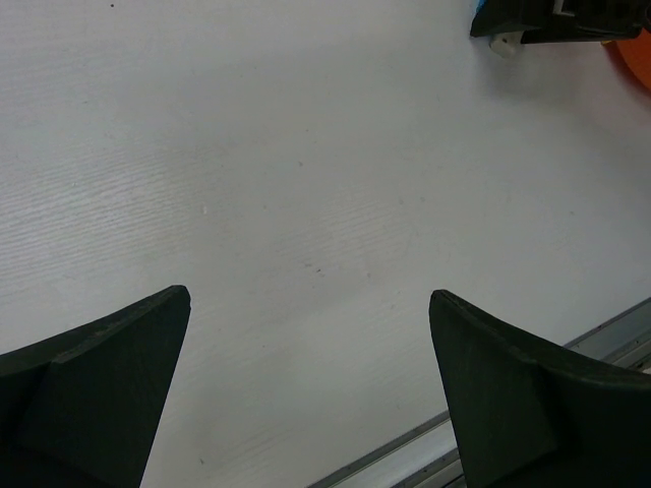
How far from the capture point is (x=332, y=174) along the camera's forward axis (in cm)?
27.3

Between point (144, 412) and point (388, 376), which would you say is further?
point (388, 376)

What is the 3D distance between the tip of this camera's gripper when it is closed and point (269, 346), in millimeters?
107

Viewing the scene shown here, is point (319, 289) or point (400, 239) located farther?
point (400, 239)

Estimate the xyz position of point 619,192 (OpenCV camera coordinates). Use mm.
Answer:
(263, -51, 345)

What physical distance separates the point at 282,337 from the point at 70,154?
0.165 metres

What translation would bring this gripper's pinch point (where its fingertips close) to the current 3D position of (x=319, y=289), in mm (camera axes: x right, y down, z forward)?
(5, 8, 109)

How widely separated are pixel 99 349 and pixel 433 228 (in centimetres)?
24.1

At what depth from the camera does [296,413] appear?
0.242m

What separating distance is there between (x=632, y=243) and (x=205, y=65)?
1.223 ft

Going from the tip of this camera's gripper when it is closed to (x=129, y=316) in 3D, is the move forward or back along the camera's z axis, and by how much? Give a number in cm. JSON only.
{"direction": "back", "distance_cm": 4.0}

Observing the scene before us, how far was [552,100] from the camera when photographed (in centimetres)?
34.0

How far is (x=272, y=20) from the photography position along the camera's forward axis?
0.279 meters

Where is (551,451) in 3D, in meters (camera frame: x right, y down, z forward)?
(0.041, 0.036, 0.070)

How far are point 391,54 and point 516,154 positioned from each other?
12.8cm

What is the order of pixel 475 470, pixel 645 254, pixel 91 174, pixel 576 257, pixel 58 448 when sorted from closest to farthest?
1. pixel 58 448
2. pixel 475 470
3. pixel 91 174
4. pixel 576 257
5. pixel 645 254

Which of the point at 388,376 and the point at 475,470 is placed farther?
the point at 388,376

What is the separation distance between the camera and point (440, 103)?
30.8 centimetres

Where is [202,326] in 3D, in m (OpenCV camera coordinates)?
(-0.070, 0.045, 0.235)

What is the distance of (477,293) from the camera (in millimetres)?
290

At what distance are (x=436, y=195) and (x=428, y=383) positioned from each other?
13.4 centimetres

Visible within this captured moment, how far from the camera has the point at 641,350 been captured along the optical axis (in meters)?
0.331

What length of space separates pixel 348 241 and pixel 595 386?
21.2 centimetres

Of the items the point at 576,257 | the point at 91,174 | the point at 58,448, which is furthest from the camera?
the point at 576,257

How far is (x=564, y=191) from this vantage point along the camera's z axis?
328 mm

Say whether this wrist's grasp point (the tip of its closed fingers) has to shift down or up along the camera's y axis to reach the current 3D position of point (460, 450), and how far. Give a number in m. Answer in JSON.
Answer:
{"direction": "down", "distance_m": 0.042}

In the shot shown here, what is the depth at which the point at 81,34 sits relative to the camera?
0.242 meters
